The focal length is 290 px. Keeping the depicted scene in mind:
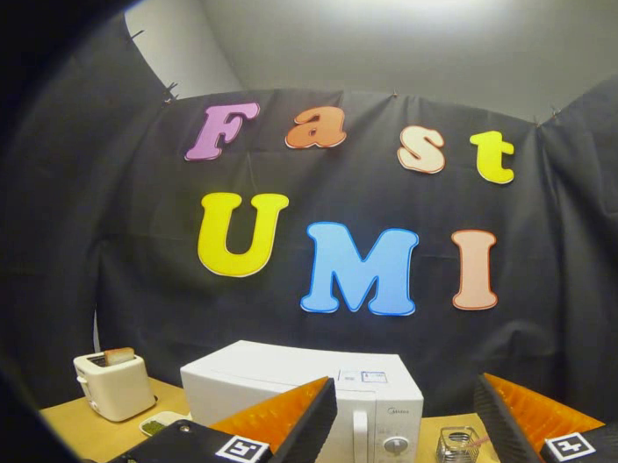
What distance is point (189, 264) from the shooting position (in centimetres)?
92.6

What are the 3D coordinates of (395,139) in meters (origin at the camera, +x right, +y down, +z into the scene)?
(0.296, -0.401, 0.997)

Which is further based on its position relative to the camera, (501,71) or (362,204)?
(501,71)

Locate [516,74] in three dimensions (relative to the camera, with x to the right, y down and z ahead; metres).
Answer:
(1.044, -1.127, 1.111)

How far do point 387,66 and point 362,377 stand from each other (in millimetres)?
1715

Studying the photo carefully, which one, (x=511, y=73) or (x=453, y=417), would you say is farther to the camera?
(x=511, y=73)

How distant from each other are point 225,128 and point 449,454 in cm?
136.8

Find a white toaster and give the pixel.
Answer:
(113, 385)

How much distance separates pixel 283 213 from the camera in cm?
95.0

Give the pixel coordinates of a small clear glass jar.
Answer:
(456, 450)

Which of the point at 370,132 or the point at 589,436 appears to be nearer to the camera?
the point at 589,436

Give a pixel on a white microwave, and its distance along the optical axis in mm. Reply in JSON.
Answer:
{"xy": [356, 404], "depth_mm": 329}

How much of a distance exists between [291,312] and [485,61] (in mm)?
1791

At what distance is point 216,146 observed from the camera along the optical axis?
42.93 inches

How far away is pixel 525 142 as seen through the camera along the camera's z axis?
0.90 metres

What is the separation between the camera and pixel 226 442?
7.1cm

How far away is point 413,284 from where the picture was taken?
0.81 meters

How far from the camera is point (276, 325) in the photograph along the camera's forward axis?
83.3cm

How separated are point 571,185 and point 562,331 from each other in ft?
1.88

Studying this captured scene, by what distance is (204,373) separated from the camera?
392 millimetres
